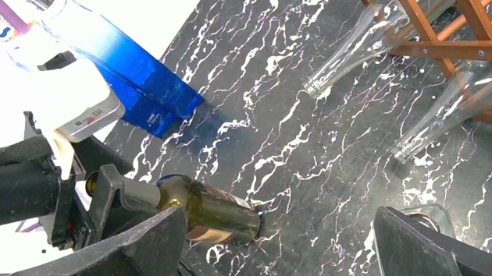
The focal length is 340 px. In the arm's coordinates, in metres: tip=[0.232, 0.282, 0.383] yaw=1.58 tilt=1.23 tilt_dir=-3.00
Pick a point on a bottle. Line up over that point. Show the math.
Bottle: pixel (475, 93)
Where the gripper would land: (373, 261)
Gap right in the picture: about 0.148 m
Gap up in the picture: about 0.183 m
Picture right, in the arm's axes = (cos(yaw), sin(yaw)) = (cos(1.58), sin(1.58)) = (-0.009, 1.000)
Picture up, in the arm's axes = (-sin(yaw), cos(yaw)) = (-1.000, -0.009)
Move = gap right * picture right + gap up * picture up = 0.148 * (-0.009, 1.000) + 0.183 * (-1.000, -0.009) = (-0.184, 0.146) m
Target = tip + move = (0.232, 0.282) + (-0.184, 0.146) = (0.048, 0.428) m
Length of the move = sqrt((-0.184)^2 + 0.146^2) = 0.235 m
Lined up before the move (within 0.02 m)? 0.235 >= 0.02, so no
